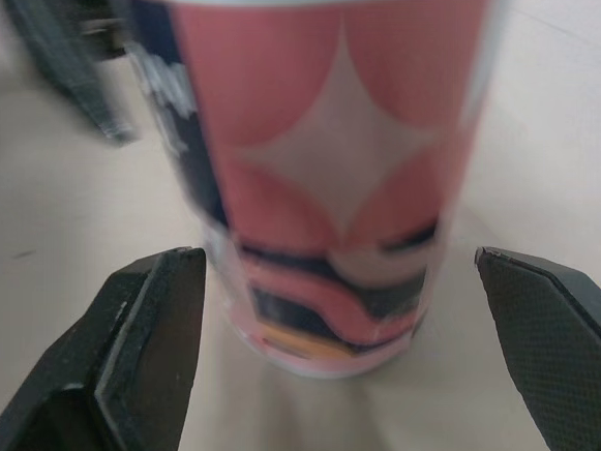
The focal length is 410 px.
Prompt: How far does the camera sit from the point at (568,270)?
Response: Around 7.5 cm.

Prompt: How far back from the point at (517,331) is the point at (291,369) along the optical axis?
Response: Around 3.6 cm.

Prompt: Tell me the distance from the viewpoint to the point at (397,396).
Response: Around 11.2 cm.

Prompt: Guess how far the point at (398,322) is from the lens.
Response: Around 10.6 cm.

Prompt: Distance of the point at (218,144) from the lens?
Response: Around 6.8 cm.

